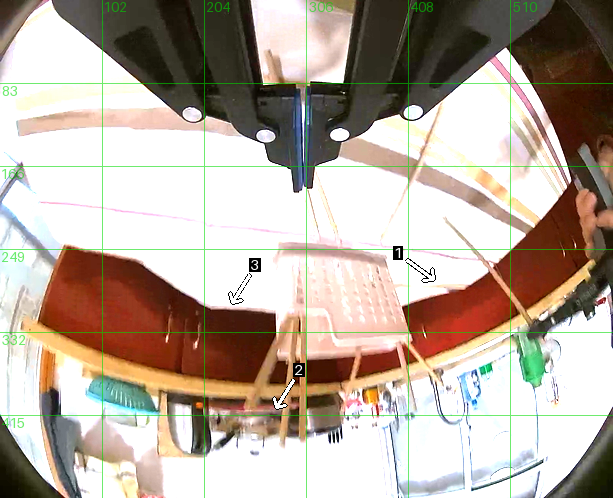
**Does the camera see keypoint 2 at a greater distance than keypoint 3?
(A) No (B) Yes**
B

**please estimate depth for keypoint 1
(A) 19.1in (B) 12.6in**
A

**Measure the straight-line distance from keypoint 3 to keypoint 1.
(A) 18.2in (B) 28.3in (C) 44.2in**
A

